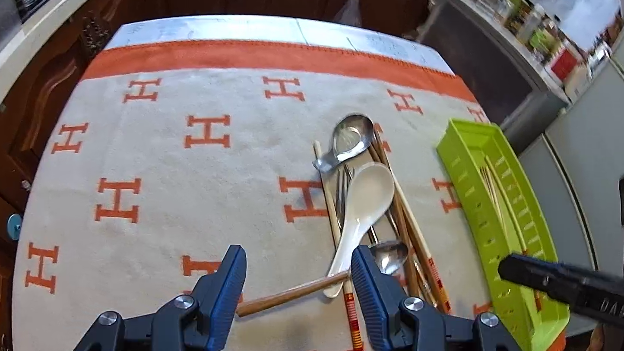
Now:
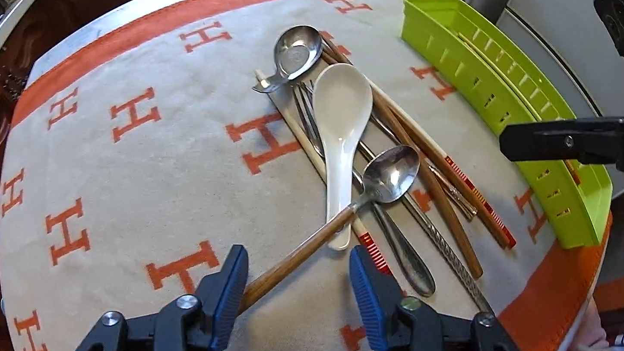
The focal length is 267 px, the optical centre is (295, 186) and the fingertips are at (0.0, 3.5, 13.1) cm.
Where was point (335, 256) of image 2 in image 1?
[325, 301]
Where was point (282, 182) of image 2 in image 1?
[306, 236]
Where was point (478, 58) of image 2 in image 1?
[491, 185]
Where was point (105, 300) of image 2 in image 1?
[134, 267]
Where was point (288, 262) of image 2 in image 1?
[291, 293]
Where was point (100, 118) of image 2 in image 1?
[176, 119]
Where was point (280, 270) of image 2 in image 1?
[283, 296]
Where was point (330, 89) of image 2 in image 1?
[365, 180]
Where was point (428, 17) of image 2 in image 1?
[461, 141]
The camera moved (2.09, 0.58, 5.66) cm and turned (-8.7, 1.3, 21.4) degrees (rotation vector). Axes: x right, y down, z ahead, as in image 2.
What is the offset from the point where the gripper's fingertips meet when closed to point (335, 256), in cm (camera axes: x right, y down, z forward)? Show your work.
Same point in image 1: (325, 301)
Lens distortion: too large to triangulate
Depth by eye ≈ 15.1 cm
Right of the camera ≈ 2.4 cm
Down from the camera ≈ 4.1 cm
Offset = (right, down, depth) - fingertips = (2.4, 4.1, 15.1) - (0.0, 3.5, 13.1) = (2.4, 0.6, 2.0) cm
Between the fingers? no
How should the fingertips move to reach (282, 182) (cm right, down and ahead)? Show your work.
Same point in image 1: (306, 236)
Lens distortion: small
Corrected for the turn = (306, 236) rotated by (8.7, -1.3, -21.4) degrees = (310, 190)
Shift in x = 310 - 282 = 28 px
Pixels from centre = 310 - 295 = 15 px
Depth = (focal length * move right - pixels from centre * move ahead) / shift = (267 * 2.09 - 15 * 5.66) / 28 = (558.03 - 84.9) / 28 = 473.13 / 28 = 16.9 cm
Right of the camera = (x - centre x) * depth / focal length = (282 - 295) * 16.9 / 267 = -0.8 cm
Down from the camera = (y - centre y) * depth / focal length = (182 - 186) * 16.9 / 267 = -0.3 cm
Offset = (right, down, depth) - fingertips = (-0.8, -0.3, 16.9) - (0.0, 3.5, 13.1) = (-0.8, -3.8, 3.8) cm
Between the fingers? no
